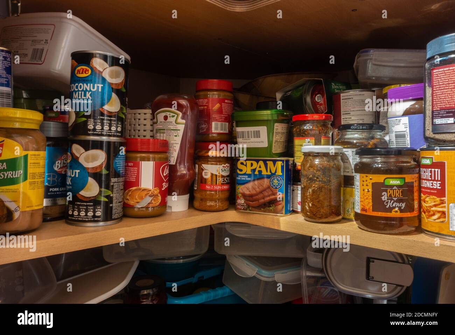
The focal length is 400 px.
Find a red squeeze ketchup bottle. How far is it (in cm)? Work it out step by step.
Location: (180, 143)
Opposite edges: (174, 94), (181, 210)
Span in pixels = √((181 − 174)² + (210 − 94)²) = 116 px
Real span ≈ 17.8 cm
Distance = focal length × real span ÷ span in pixels = 400 × 17.8 ÷ 116 = 61.4 cm
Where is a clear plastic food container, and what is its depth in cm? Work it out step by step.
Location: (160, 246)
Opposite edges: (103, 254), (208, 238)
Span in pixels = √((208 − 103)² + (254 − 238)²) = 106 px
Real span ≈ 18.8 cm
Distance = focal length × real span ÷ span in pixels = 400 × 18.8 ÷ 106 = 70.9 cm
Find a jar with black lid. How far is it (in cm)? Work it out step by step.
Location: (55, 170)
Opposite edges: (54, 220), (55, 121)
Span in pixels = √((55 − 54)² + (220 − 121)²) = 99 px
Real span ≈ 12.7 cm
Distance = focal length × real span ÷ span in pixels = 400 × 12.7 ÷ 99 = 51.3 cm
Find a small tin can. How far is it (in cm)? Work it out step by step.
Location: (95, 181)
Opposite edges: (92, 225), (98, 137)
Span in pixels = √((98 − 92)² + (225 − 137)²) = 88 px
Real span ≈ 10.9 cm
Distance = focal length × real span ÷ span in pixels = 400 × 10.9 ÷ 88 = 49.5 cm
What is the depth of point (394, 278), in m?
0.57
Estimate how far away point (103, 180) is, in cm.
49.7
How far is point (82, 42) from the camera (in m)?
0.55
